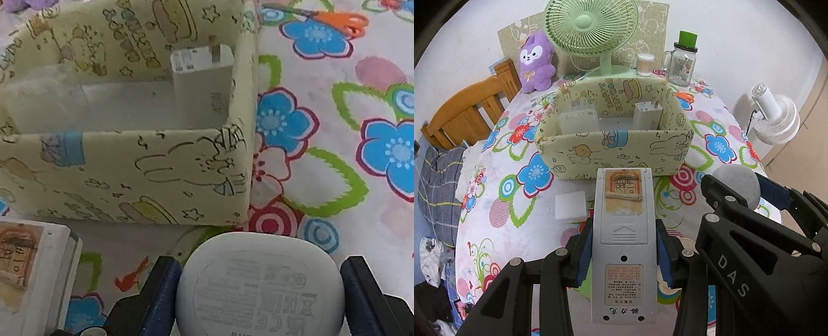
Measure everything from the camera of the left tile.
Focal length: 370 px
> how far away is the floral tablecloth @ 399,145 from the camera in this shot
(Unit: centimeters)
27.3 cm
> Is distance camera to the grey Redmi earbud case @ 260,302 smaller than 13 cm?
yes
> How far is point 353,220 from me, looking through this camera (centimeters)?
24.1 cm
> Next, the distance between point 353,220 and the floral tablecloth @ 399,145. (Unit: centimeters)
8.5 cm
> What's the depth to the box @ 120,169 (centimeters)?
19.4 cm
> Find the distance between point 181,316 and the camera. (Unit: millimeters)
104 mm
